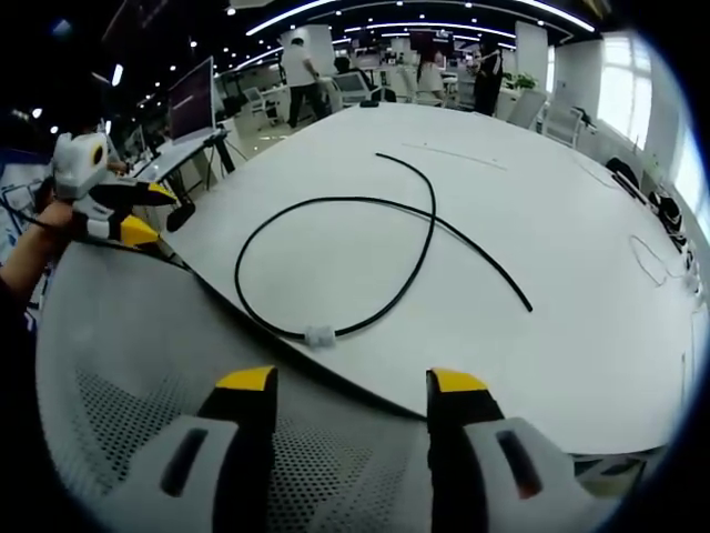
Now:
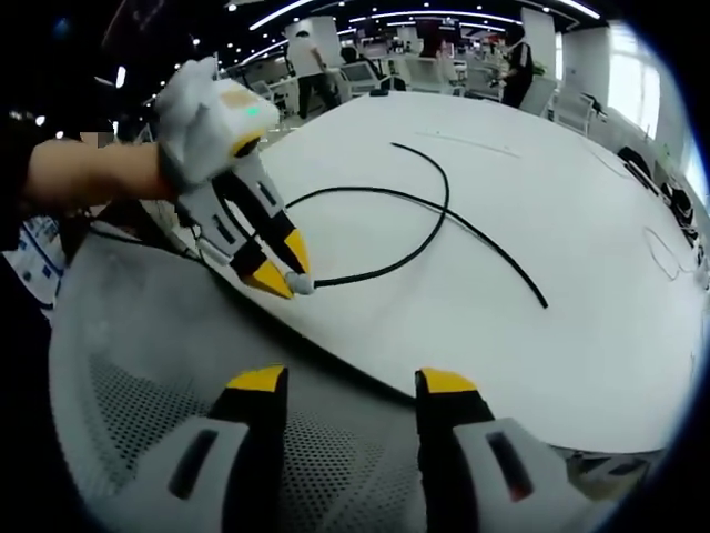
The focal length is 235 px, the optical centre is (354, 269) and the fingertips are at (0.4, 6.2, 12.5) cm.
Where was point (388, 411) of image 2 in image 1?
[376, 420]
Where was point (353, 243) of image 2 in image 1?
[343, 253]
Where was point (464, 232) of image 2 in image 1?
[453, 239]
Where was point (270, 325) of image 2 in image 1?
[257, 334]
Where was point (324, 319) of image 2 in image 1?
[313, 328]
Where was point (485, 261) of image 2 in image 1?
[473, 268]
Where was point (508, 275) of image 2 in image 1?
[496, 282]
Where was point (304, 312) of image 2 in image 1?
[292, 321]
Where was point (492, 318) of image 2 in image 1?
[479, 323]
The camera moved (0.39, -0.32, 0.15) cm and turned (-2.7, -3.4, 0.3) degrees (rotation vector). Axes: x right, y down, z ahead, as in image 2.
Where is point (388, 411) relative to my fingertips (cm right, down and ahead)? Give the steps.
Same point in image 1: (376, 420)
Lens distortion: too large to triangulate
Depth by eye ≈ 18.5 cm
Right of the camera ≈ 3.1 cm
Down from the camera ≈ 13.0 cm
From the fingertips = (right, down, depth) − fingertips = (3.1, 13.0, 18.5) − (0.4, 6.2, 12.5) = (2.7, 6.8, 6.0) cm
Between the fingers? no
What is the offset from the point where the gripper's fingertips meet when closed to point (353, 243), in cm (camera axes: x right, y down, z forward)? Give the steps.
Same point in image 1: (343, 253)
Lens distortion: small
Without the rotation = (343, 253) rotated by (2.7, 3.4, -0.3) degrees = (357, 242)
Parallax in x = 357 − 353 = 4 px, too small to triangulate
Depth by eye ≈ 33.1 cm
Right of the camera = (x − centre x) × depth ÷ focal length = (353 − 354) × 33.1 ÷ 235 = -0.1 cm
Down from the camera = (y − centre y) × depth ÷ focal length = (243 − 269) × 33.1 ÷ 235 = -3.7 cm
From the fingertips = (right, down, depth) − fingertips = (-0.1, -3.7, 33.1) − (0.4, 6.2, 12.5) = (-0.5, -9.9, 20.6) cm
Between the fingers? no
